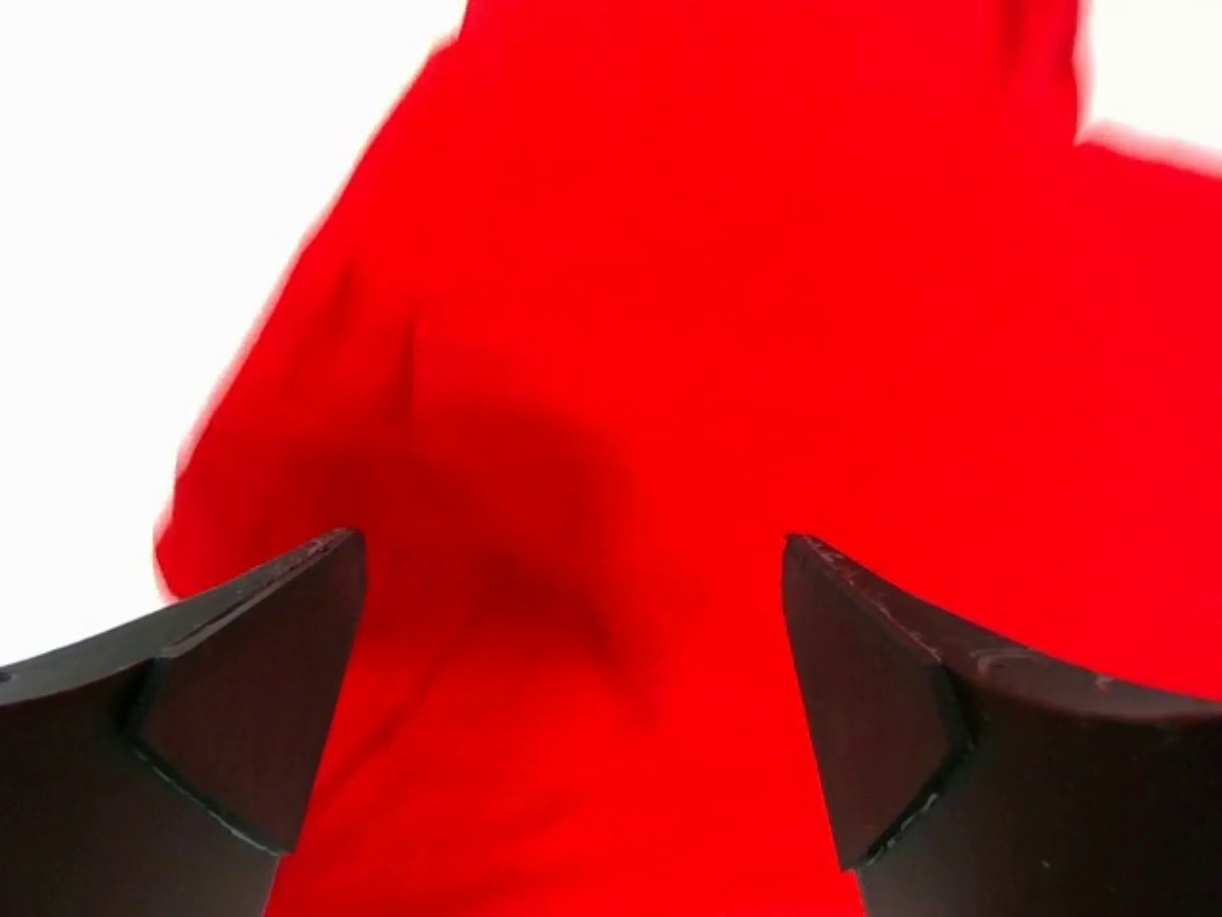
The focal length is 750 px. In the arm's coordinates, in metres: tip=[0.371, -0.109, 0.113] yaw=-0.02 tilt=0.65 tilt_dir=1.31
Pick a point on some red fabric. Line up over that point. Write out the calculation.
Red fabric: at (676, 285)
Where the gripper would land: (530, 444)
Error right in the picture ≈ 0.047 m
Error up in the picture ≈ 0.049 m
Picture right, in the arm's axes = (cos(yaw), sin(yaw)) = (cos(-0.02), sin(-0.02)) = (1.000, -0.020)
Picture up, in the arm's axes = (-sin(yaw), cos(yaw)) = (0.020, 1.000)
Move = error right × picture right + error up × picture up = 0.047 × (1.000, -0.020) + 0.049 × (0.020, 1.000) = (0.048, 0.048) m
New position = tip + move = (0.371, -0.109) + (0.048, 0.048) = (0.419, -0.061) m
Length of the move = √(0.048² + 0.048²) = 0.068 m
Lined up before the move (within 0.02 m)? 0.068 ≥ 0.02, so no
